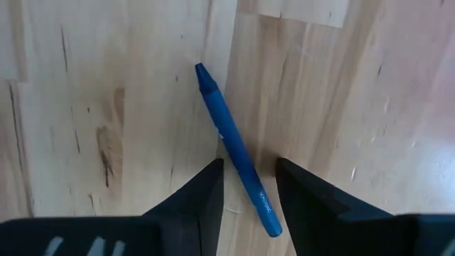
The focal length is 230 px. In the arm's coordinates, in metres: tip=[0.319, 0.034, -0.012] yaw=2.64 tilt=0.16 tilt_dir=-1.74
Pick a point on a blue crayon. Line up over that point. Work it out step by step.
Blue crayon: pixel (234, 150)
Spot straight below the gripper: (254, 168)
Error right in the picture ≈ -0.009 m
Error up in the picture ≈ 0.010 m
Picture right, in the arm's axes = (cos(yaw), sin(yaw)) = (cos(2.64), sin(2.64)) = (-0.877, 0.481)
Picture up, in the arm's axes = (-sin(yaw), cos(yaw)) = (-0.481, -0.877)
Move = error right × picture right + error up × picture up = -0.009 × (-0.877, 0.481) + 0.010 × (-0.481, -0.877) = (0.003, -0.013) m
Goal = tip + move = (0.319, 0.034) + (0.003, -0.013) = (0.322, 0.021) m
Distance to move = √(0.003² + (-0.013)²) = 0.013 m
Lined up before the move (within 0.02 m)? 0.013 < 0.02, so yes
